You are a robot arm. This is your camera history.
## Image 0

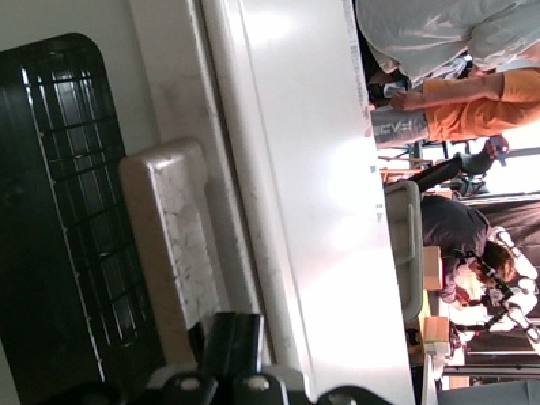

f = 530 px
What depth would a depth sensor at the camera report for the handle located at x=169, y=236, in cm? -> Roughly 14.8 cm from the viewpoint.
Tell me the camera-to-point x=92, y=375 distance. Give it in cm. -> Approximately 23.7 cm.
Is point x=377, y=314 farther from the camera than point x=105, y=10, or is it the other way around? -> Point x=377, y=314 is further away.
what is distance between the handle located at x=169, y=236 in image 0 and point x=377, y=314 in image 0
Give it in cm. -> Just about 18.4 cm.
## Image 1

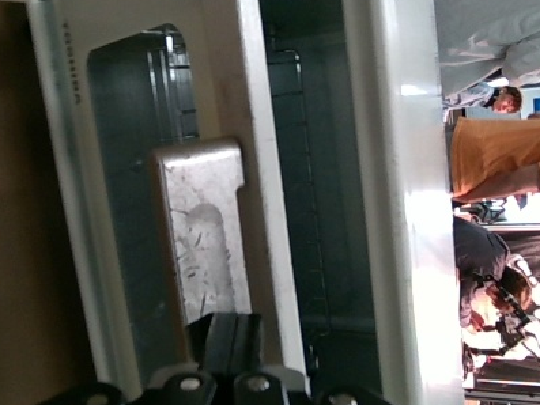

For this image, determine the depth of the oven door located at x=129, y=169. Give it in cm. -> Maybe 28.8 cm.
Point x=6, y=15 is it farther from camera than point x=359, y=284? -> no
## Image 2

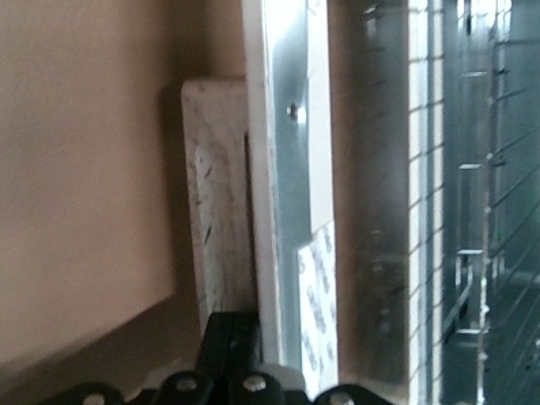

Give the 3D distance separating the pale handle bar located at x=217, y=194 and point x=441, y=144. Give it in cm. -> approx 16.5 cm
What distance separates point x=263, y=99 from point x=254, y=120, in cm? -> 0.6 cm
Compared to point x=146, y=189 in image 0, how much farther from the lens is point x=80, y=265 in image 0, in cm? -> Just about 8.7 cm.
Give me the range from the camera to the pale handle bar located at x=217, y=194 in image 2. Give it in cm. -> Its depth is about 16.0 cm.
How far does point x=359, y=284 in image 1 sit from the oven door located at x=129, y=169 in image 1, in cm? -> About 25.5 cm, straight-line.
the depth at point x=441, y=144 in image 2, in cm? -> 28.1 cm, roughly.
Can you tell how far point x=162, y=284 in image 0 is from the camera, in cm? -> 15.2 cm or so.
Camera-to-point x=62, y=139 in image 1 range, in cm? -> I'd say 27.0 cm.
